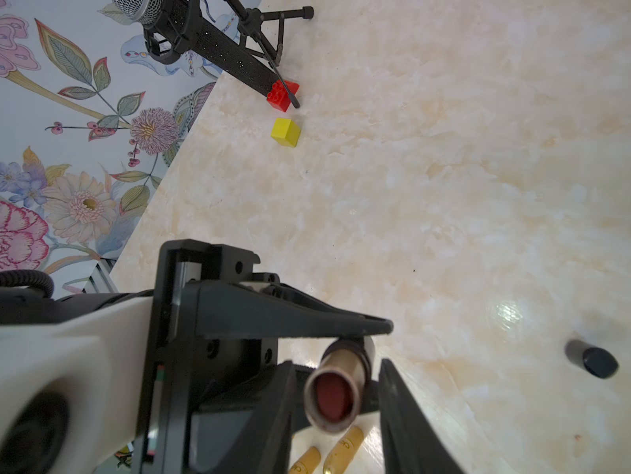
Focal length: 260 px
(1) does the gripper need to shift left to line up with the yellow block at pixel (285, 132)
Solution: yes
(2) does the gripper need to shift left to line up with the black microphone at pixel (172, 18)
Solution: yes
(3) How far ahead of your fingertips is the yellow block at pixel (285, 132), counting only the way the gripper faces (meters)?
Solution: 0.343 meters
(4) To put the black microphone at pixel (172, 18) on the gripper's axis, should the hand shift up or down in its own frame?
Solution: up
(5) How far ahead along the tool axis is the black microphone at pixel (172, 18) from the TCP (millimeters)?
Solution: 285 millimeters
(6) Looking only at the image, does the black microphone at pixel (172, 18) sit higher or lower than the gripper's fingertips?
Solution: higher
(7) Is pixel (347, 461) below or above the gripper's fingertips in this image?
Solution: below
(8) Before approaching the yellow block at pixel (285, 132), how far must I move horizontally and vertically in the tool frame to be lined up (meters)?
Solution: left 0.077 meters, then up 0.030 meters
